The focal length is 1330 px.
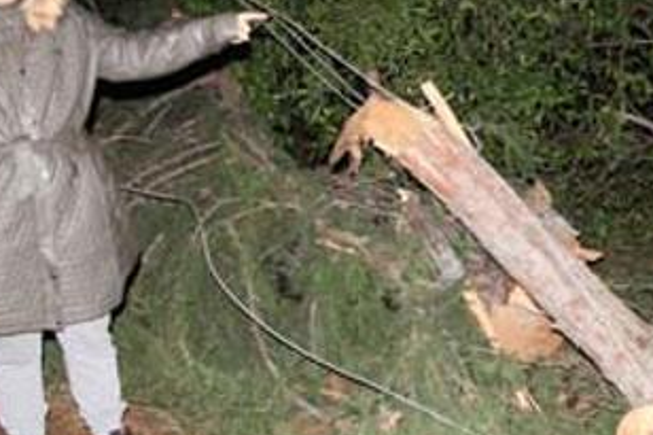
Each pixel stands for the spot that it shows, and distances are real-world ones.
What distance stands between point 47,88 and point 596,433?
2.26 meters

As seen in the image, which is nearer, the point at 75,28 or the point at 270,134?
the point at 75,28

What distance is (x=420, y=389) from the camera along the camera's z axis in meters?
4.91

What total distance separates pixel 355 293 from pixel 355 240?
0.71ft

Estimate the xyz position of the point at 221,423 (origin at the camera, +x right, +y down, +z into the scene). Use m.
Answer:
(-0.38, 0.76, 5.05)

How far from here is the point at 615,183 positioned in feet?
19.6

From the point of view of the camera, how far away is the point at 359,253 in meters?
5.31

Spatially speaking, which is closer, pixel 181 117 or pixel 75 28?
pixel 75 28

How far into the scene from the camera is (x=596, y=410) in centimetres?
497

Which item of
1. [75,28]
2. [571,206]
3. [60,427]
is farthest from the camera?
[571,206]

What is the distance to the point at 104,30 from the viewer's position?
4349 mm

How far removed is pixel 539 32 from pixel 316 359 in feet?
5.14

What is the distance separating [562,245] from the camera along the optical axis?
4.68 m

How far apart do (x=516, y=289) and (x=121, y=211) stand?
1.53m

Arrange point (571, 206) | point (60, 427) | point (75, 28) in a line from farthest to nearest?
point (571, 206) → point (60, 427) → point (75, 28)

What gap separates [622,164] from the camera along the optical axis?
19.4ft

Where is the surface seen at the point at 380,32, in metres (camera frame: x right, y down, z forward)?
(0.20, -0.70, 5.01)

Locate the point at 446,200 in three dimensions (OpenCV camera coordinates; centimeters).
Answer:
(42, -6, 466)

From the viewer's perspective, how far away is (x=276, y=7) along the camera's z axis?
17.3 ft

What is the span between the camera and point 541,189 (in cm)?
524

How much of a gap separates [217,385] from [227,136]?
1324 millimetres

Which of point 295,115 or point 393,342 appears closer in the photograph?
point 393,342

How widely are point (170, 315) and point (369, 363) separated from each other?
90 cm
